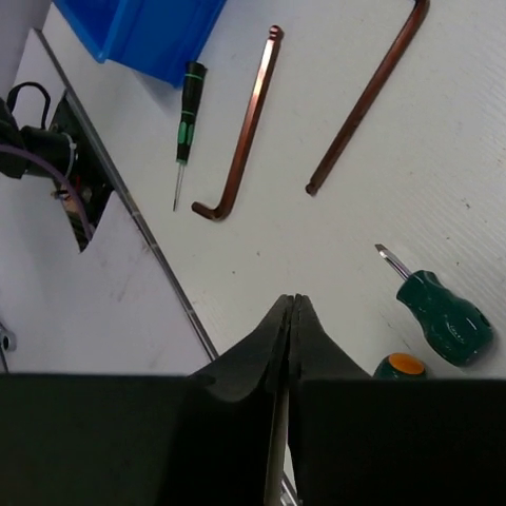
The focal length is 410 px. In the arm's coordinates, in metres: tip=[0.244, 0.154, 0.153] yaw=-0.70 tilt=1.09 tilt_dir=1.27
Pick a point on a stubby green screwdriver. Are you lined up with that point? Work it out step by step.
Stubby green screwdriver: pixel (458, 331)
Spot straight below the gripper: (419, 300)
Offset right in the picture ≈ 0.024 m
Offset up in the picture ≈ -0.016 m
Picture right, in the arm's axes = (cos(yaw), sin(yaw)) = (cos(-0.70), sin(-0.70)) = (0.765, -0.644)
Picture up, in the arm's axes = (-sin(yaw), cos(yaw)) = (0.644, 0.765)
Move = offset right · picture right + offset up · picture up = 0.024 · (0.765, -0.644) + (-0.016) · (0.644, 0.765) = (0.008, -0.028) m
New position = tip + move = (0.244, 0.154) + (0.008, -0.028) = (0.252, 0.126) m
Distance to move = √(0.008² + (-0.028)²) = 0.029 m
Lined up (within 0.02 m)? 0.029 ≥ 0.02, so no
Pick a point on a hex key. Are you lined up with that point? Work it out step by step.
Hex key: pixel (219, 213)
Spot straight below the gripper: (419, 300)
Offset right in the picture ≈ -0.196 m
Offset up in the picture ≈ 0.074 m
Picture right, in the arm's axes = (cos(yaw), sin(yaw)) = (cos(-0.70), sin(-0.70)) = (0.765, -0.644)
Picture up, in the arm's axes = (-sin(yaw), cos(yaw)) = (0.644, 0.765)
Move = offset right · picture right + offset up · picture up = -0.196 · (0.765, -0.644) + 0.074 · (0.644, 0.765) = (-0.102, 0.183) m
New position = tip + move = (0.244, 0.154) + (-0.102, 0.183) = (0.142, 0.337) m
Distance to move = √((-0.102)² + 0.183²) = 0.210 m
Lined up (within 0.02 m)? 0.210 ≥ 0.02, so no
